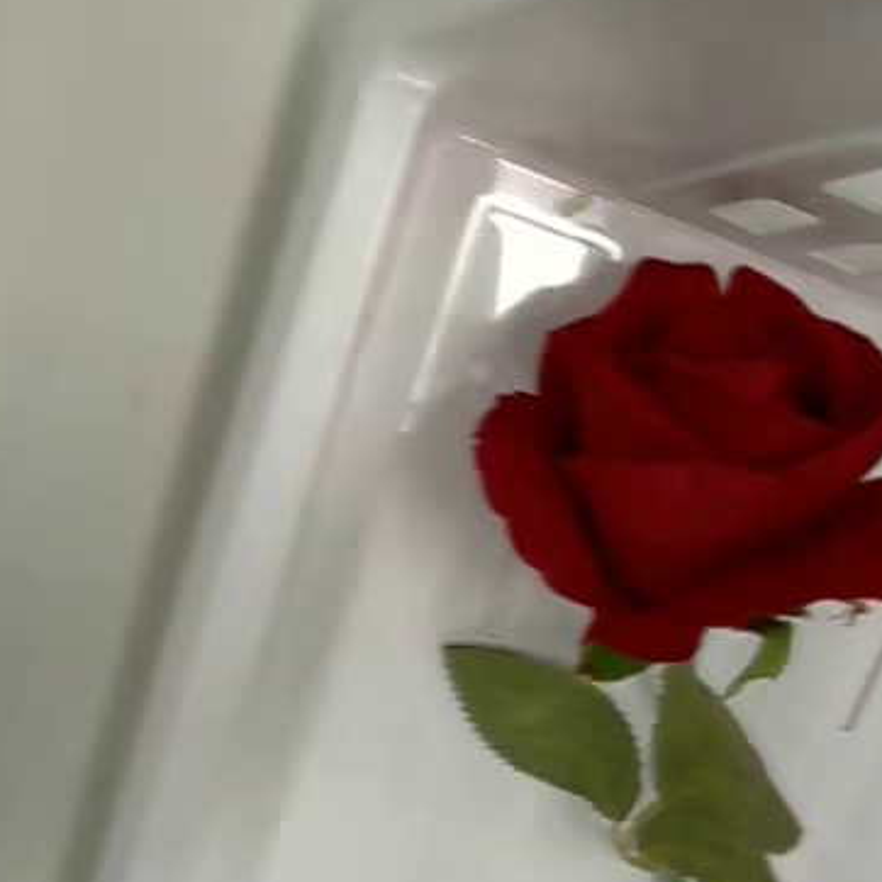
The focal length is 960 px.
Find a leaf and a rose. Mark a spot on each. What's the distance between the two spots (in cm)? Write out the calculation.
Leaf: pixel (544, 722), depth ≈ 23.0 cm
Rose: pixel (676, 456), depth ≈ 16.7 cm
Gap across the image ≈ 6.1 cm
Depth gap = 23.0 - 16.7 = 6.3 cm
Straight-line distance = √(gap across the image² + depth gap²) = √(6.1² + 6.3²) = 8.8 cm
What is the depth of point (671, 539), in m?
0.166
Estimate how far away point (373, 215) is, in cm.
20.5
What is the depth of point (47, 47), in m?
0.191
